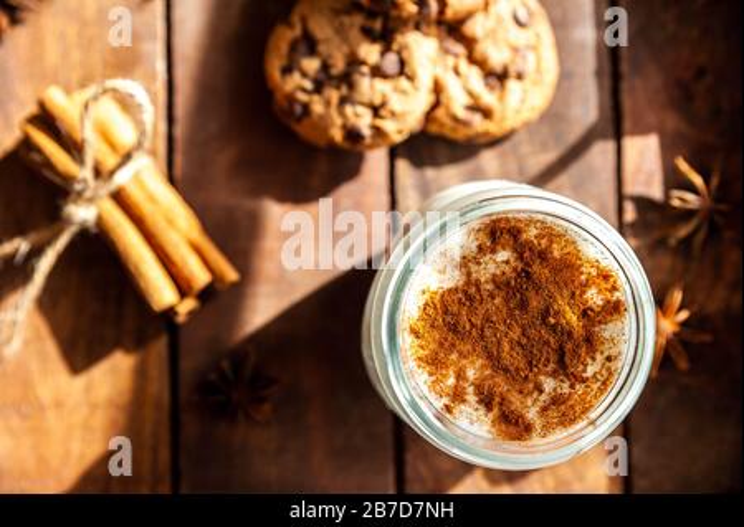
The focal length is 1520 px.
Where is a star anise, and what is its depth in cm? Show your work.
Location: (695, 205)
Edge pixels: (695, 251), (696, 170)
Apparent span = sqrt((696 - 695)^2 + (251 - 170)^2) = 81 px
Actual span ≈ 2.6 cm
Distance = focal length * actual span / apparent span = 1520 * 2.6 / 81 = 48.8 cm
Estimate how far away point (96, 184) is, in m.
0.461
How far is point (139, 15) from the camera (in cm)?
48.2
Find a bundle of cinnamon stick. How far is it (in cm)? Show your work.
Location: (133, 205)
Edge pixels: (45, 91), (202, 296)
Apparent span = sqrt((202 - 45)^2 + (296 - 91)^2) = 258 px
Actual span ≈ 8.0 cm
Distance = focal length * actual span / apparent span = 1520 * 8.0 / 258 = 47.1 cm
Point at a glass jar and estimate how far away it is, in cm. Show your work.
Location: (392, 316)
Edge pixels: (379, 273), (640, 389)
Apparent span = sqrt((640 - 379)^2 + (389 - 273)^2) = 286 px
Actual span ≈ 7.9 cm
Distance = focal length * actual span / apparent span = 1520 * 7.9 / 286 = 42.0 cm
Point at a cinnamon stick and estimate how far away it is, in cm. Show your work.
Location: (136, 202)
Edge pixels: (47, 90), (204, 288)
Apparent span = sqrt((204 - 47)^2 + (288 - 90)^2) = 253 px
Actual span ≈ 7.8 cm
Distance = focal length * actual span / apparent span = 1520 * 7.8 / 253 = 46.9 cm
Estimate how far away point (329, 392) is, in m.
0.487
